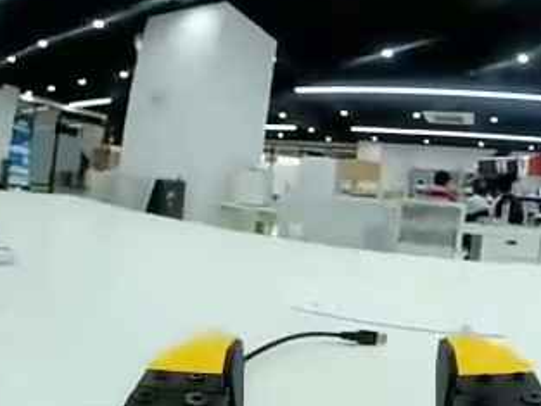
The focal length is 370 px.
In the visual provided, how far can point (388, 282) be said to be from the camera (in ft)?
2.293

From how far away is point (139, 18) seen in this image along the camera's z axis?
12.405 feet

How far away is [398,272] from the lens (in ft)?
2.607

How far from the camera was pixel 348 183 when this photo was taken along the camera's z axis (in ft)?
11.104

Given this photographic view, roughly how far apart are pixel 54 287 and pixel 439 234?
2.179 metres

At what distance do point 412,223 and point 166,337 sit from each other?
2101 millimetres

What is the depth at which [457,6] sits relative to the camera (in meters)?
2.965

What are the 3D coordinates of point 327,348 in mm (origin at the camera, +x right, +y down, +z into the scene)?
(58, 165, 388)

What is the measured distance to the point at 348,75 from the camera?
4.993 meters

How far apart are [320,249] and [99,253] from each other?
61.1 cm

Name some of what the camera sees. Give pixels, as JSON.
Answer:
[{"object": "black data cable", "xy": [279, 344]}]

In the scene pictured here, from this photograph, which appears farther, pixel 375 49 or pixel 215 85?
pixel 375 49

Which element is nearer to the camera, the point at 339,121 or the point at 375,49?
the point at 375,49

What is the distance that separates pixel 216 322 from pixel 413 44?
4.450 m

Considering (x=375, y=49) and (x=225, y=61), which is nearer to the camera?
(x=225, y=61)

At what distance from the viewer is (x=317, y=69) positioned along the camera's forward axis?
5.133 meters

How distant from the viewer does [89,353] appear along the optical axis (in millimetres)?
306

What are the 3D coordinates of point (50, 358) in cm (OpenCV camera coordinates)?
(-20.9, 14.7, 27.4)
